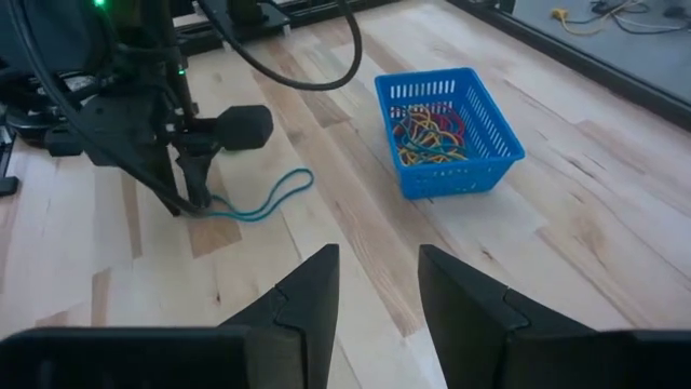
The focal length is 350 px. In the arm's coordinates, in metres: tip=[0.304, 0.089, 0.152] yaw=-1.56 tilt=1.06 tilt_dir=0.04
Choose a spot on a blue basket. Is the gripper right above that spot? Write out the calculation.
Blue basket: at (451, 86)
Going straight down, the gripper lands at: (374, 386)
Gap right in the picture ≈ 0.103 m
Gap up in the picture ≈ 0.305 m
Picture right, in the arm's axes = (cos(yaw), sin(yaw)) = (cos(-1.56), sin(-1.56)) = (0.011, -1.000)
Picture up, in the arm's axes = (-sin(yaw), cos(yaw)) = (1.000, 0.011)
Move = gap right × picture right + gap up × picture up = 0.103 × (0.011, -1.000) + 0.305 × (1.000, 0.011) = (0.306, -0.100) m
Target = tip + move = (0.304, 0.089) + (0.306, -0.100) = (0.610, -0.011) m
Length of the move = √(0.306² + (-0.100)²) = 0.322 m
Lined up (within 0.02 m)? 0.322 ≥ 0.02, so no
